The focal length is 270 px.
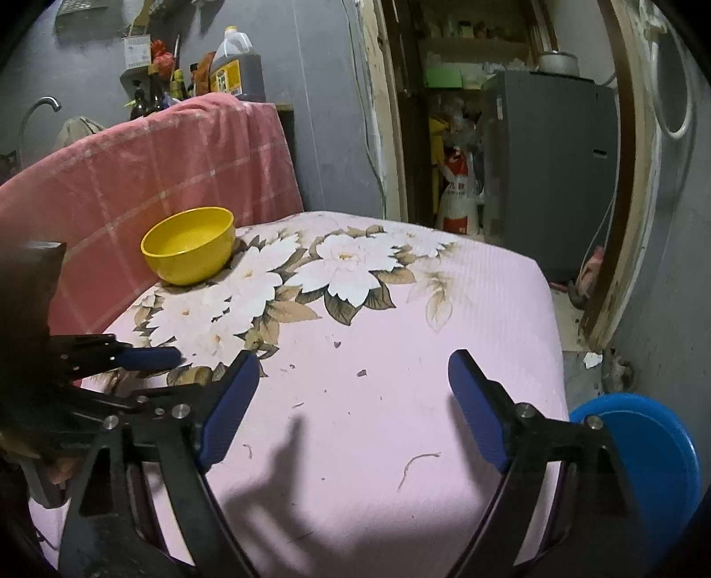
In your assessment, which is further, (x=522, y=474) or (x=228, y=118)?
(x=228, y=118)

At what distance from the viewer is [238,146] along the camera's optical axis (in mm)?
430

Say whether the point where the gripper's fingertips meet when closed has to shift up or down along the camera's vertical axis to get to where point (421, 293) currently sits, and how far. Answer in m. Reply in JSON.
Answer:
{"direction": "up", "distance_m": 0.029}

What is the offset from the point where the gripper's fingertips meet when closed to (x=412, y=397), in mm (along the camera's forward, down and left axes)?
(8, 26, -33)

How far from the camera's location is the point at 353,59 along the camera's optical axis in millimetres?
470

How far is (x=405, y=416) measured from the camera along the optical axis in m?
0.128

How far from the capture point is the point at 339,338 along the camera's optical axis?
0.631 feet

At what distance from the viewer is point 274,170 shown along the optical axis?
0.535m

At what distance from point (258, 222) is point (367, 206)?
0.278 meters

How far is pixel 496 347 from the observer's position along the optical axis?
5.84 inches

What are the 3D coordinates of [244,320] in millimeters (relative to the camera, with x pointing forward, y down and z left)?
(240, 35, 99)

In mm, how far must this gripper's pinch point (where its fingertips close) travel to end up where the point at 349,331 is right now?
65

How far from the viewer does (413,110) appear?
1120mm

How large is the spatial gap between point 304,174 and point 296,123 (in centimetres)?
13.8

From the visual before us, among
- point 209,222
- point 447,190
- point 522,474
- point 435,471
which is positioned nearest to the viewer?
point 522,474

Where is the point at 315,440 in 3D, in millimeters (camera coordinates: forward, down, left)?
(126, 83, 18)

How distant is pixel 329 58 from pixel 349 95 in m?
0.113

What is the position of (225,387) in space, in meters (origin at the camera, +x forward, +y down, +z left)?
(0.084, 0.037, 0.044)

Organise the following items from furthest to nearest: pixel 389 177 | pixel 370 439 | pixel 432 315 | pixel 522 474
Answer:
pixel 389 177, pixel 432 315, pixel 370 439, pixel 522 474

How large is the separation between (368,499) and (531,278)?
22.7cm

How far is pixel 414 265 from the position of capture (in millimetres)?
228

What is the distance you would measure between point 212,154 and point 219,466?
0.446 m

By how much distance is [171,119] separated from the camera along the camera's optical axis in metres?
0.293

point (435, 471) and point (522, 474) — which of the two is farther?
point (435, 471)

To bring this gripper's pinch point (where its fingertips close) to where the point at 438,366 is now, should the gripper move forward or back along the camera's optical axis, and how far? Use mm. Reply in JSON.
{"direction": "forward", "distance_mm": 20}

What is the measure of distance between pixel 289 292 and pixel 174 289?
17.8 centimetres

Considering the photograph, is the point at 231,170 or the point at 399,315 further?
the point at 231,170
